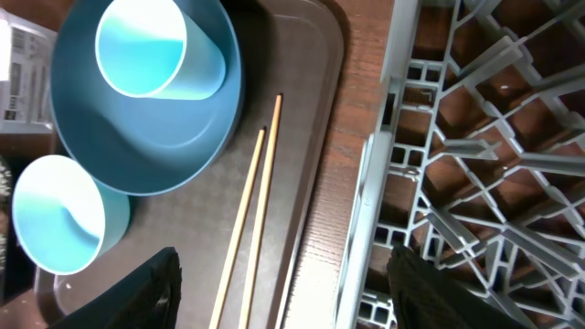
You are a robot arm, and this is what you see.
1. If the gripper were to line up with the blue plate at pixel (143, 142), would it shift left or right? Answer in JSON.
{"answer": "left"}
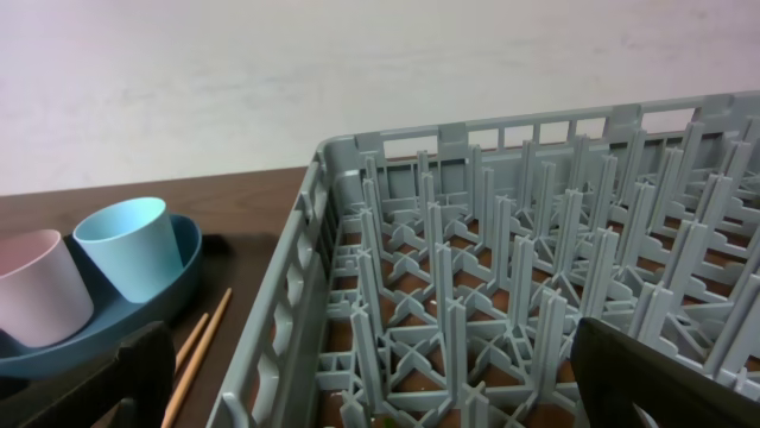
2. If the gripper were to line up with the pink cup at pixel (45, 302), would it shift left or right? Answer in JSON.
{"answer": "left"}
